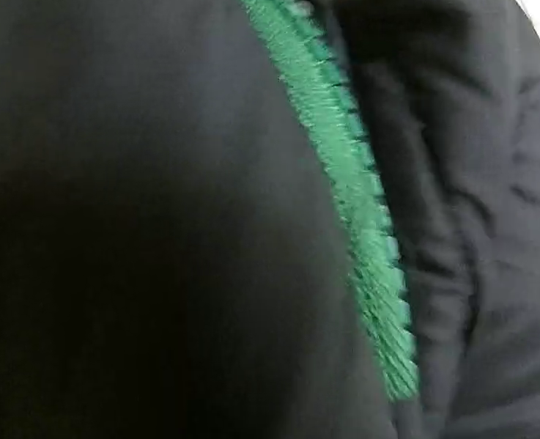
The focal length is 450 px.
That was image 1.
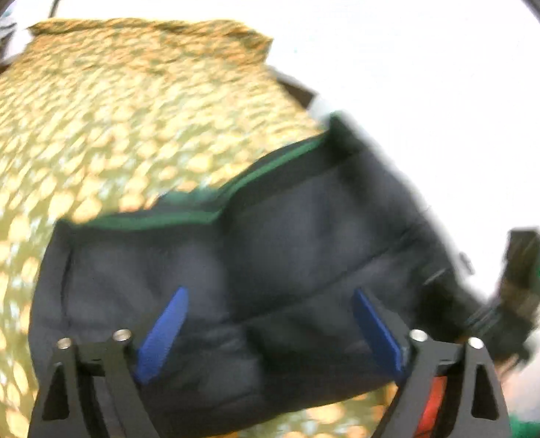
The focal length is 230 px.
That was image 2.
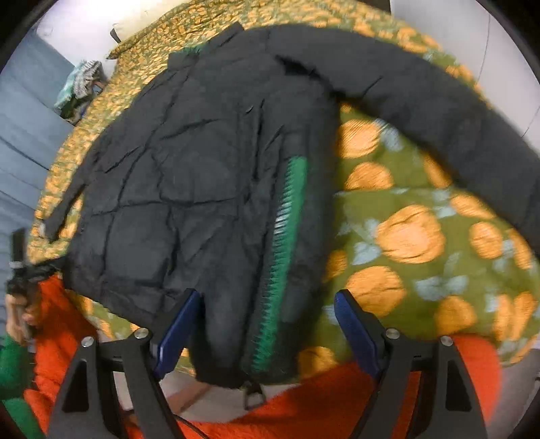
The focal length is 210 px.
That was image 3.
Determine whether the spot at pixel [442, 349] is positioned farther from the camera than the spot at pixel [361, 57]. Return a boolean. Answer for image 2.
false
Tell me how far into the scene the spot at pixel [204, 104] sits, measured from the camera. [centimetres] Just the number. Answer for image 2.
64.2
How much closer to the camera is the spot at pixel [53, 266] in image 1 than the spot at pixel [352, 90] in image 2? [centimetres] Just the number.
140.6
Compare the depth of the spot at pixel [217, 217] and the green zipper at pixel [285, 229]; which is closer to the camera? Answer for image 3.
green zipper at pixel [285, 229]
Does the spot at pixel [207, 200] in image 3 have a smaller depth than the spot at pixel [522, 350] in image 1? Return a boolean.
false
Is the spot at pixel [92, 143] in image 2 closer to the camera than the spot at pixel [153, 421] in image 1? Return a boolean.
false
